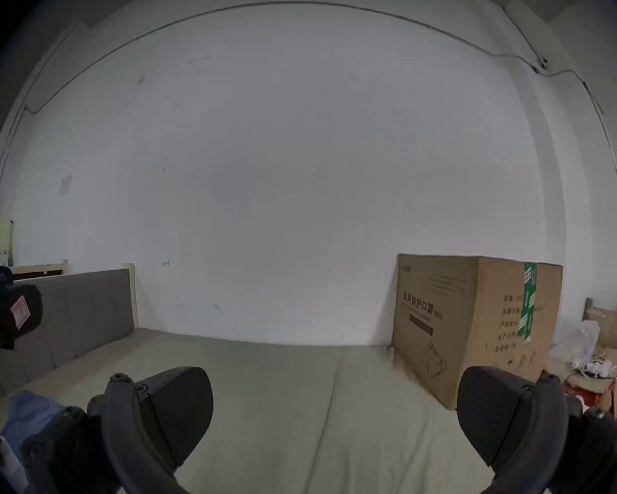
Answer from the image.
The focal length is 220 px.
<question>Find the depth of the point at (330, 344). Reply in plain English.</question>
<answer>That's 106.3 cm.</answer>
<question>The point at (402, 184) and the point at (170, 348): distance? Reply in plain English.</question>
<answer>Approximately 143.9 cm.</answer>
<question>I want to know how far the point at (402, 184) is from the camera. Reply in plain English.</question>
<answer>Approximately 108.4 cm.</answer>
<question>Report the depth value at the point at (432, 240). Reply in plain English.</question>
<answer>It's about 107.7 cm away.</answer>
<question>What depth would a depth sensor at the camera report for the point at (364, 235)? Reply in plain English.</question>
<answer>Somewhere near 108.3 cm.</answer>
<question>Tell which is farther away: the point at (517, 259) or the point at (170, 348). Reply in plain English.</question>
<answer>The point at (517, 259) is more distant.</answer>
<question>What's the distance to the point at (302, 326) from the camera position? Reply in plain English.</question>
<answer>Estimated at 106.7 cm.</answer>
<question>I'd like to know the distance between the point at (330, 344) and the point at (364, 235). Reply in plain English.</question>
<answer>roughly 58.9 cm</answer>
